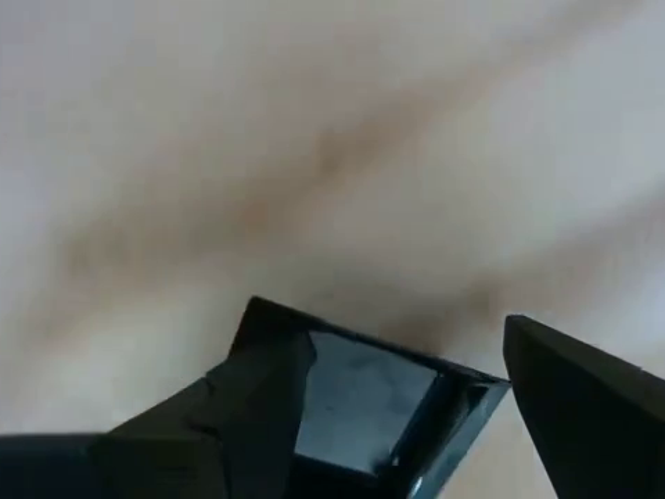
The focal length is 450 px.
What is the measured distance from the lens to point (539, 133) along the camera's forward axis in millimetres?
89

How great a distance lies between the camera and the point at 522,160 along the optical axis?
91mm

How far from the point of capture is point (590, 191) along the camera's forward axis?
9.4cm

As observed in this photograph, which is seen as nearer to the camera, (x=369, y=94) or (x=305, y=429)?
(x=369, y=94)

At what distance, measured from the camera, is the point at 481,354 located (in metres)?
0.110

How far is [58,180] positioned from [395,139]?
6.8 centimetres

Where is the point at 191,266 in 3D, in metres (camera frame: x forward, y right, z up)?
(0.099, -0.030, -0.004)

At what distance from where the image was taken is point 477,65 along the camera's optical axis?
0.085 m

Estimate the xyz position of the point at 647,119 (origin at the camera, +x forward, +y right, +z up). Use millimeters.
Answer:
(89, 66, 27)

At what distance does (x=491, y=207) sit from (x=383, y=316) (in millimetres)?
35

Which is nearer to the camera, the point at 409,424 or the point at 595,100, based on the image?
the point at 595,100

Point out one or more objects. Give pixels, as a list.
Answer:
- small square black plate (370, 404)

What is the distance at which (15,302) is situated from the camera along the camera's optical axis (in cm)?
10.4

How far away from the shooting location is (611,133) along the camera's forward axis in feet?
0.293

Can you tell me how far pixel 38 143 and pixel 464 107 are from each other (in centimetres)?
8.3

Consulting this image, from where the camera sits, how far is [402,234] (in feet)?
0.318

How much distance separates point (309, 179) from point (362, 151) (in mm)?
12
